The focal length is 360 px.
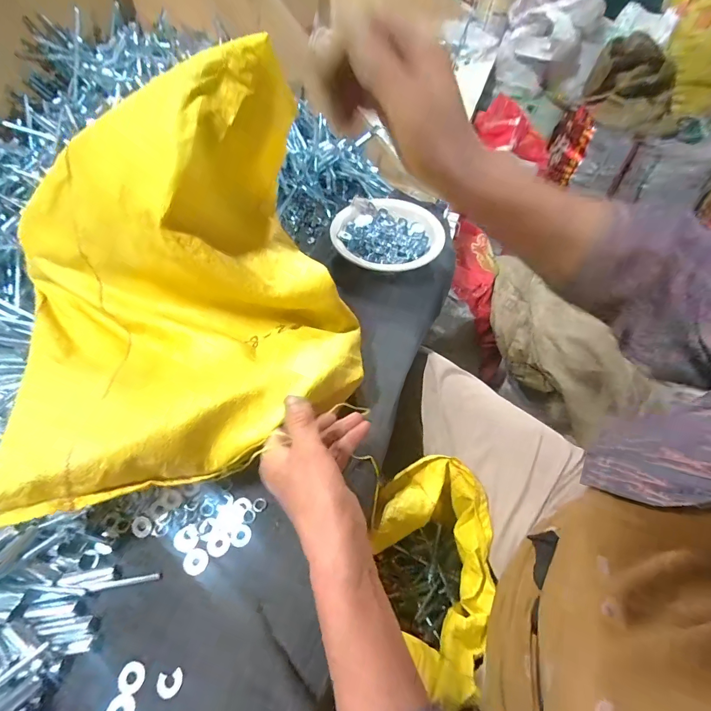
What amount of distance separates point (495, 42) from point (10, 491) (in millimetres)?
1791

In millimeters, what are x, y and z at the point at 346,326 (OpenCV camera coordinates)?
(-11, -34, 422)

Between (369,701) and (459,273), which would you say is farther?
(459,273)

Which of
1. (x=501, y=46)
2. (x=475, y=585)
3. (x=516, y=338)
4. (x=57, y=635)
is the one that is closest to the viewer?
(x=57, y=635)

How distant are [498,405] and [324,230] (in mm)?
403

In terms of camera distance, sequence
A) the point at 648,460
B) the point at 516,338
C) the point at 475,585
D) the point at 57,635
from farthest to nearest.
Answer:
1. the point at 516,338
2. the point at 475,585
3. the point at 57,635
4. the point at 648,460

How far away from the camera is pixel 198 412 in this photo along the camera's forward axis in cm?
30.0

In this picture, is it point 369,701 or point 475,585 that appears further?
point 475,585

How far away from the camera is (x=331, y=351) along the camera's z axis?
384mm

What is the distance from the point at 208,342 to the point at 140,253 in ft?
0.342

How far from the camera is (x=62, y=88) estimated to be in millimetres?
600

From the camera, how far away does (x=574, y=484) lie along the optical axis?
41.3cm

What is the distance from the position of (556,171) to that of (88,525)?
1.710 m

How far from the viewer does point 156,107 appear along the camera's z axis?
27.6 cm

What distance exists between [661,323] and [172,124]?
1.414 ft

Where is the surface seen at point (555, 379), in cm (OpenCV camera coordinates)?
(37.6, 4.6, 67.9)

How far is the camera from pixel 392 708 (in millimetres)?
209

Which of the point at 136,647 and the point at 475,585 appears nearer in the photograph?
the point at 136,647

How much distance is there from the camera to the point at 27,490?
0.848 ft

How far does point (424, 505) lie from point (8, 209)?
0.663 m

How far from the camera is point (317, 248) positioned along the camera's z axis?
2.012 ft

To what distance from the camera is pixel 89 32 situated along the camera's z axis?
0.655m

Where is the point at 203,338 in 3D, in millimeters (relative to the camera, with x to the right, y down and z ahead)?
(-161, -18, 381)
